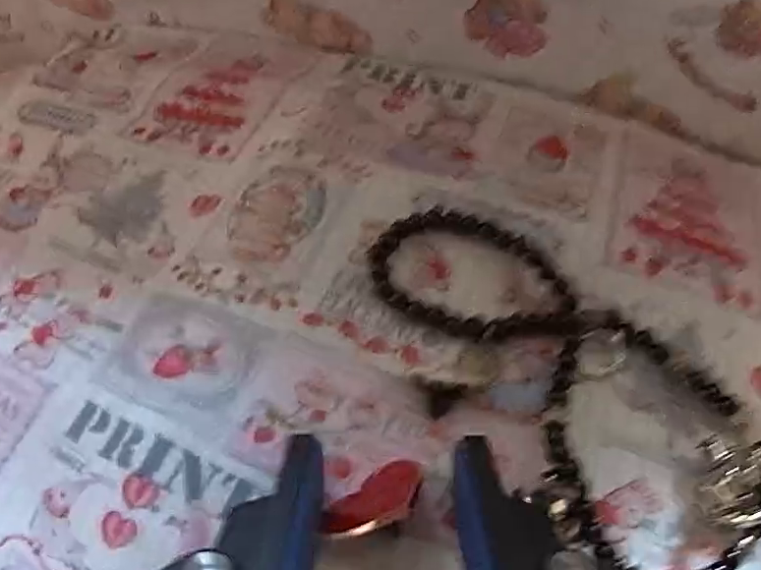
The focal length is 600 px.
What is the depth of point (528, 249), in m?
0.160
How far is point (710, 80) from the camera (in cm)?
18.0
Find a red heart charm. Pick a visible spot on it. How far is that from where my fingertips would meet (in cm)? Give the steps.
Where the fingertips would meet: at (393, 465), depth ≈ 12.9 cm
Red heart charm: at (379, 495), depth ≈ 12.0 cm
Forward = object depth − fingertip depth = 12.0 − 12.9 = -0.9 cm
Right of the fingertips ≈ -0.3 cm
Down from the fingertips ≈ 0.4 cm
Straight-line distance = √(forward² + right² + down²) = √((-0.9)² + (-0.3)² + 0.4²) = 1.0 cm
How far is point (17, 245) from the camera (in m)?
0.172
